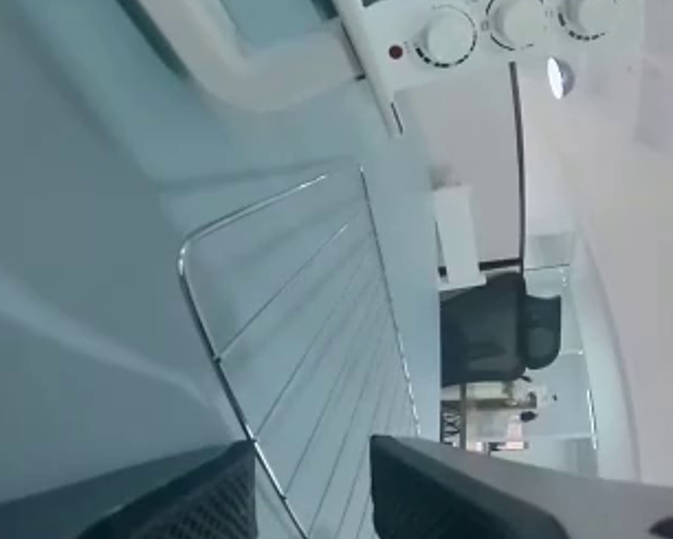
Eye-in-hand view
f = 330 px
farther item, pixel (x=548, y=355) vs pixel (x=399, y=36): Pixel (x=548, y=355)
pixel (x=509, y=331)/pixel (x=592, y=183) farther from lens: Pixel (x=592, y=183)
distance between pixel (x=544, y=177) and pixel (x=399, y=36): 4.79 metres
